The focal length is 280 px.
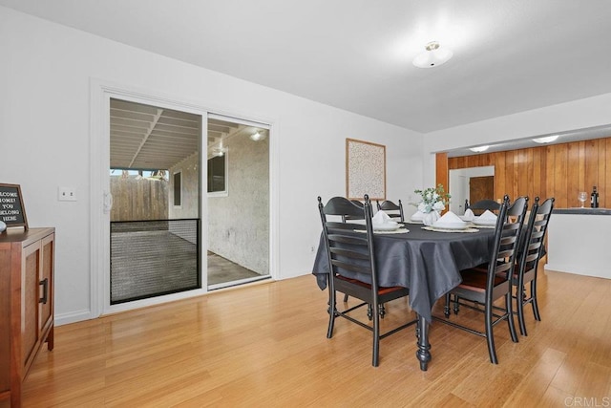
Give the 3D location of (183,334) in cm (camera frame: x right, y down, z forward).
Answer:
(-88, 95, 204)

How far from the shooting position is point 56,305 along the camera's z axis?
7.21ft

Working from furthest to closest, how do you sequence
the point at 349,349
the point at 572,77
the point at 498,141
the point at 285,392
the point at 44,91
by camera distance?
1. the point at 498,141
2. the point at 572,77
3. the point at 44,91
4. the point at 349,349
5. the point at 285,392

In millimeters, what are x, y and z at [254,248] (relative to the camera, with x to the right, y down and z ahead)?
(-729, 640, 4012)

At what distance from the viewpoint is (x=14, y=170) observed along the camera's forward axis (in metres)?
2.05

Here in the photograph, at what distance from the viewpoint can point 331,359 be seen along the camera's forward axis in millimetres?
1705

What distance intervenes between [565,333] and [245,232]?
354 cm

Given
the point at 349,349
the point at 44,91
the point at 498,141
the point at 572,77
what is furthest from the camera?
the point at 498,141

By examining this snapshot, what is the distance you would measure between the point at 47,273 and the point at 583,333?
3.59 metres

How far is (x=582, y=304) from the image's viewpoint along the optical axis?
2602 millimetres

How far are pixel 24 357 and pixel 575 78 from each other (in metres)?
5.12

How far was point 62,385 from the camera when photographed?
4.84 feet

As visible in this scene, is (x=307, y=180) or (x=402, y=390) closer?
(x=402, y=390)

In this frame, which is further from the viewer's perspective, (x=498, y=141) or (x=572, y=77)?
(x=498, y=141)

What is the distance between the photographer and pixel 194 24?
2234 mm

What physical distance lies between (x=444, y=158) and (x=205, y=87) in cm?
501

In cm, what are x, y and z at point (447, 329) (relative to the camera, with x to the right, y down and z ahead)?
(107, 94, 212)

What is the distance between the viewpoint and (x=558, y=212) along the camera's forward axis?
397 centimetres

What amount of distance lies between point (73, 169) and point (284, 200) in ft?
6.78

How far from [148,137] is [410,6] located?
2.55 m

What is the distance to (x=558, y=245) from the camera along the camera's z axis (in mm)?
3967

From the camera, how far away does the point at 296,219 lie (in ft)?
12.1

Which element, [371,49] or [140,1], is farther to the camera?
[371,49]
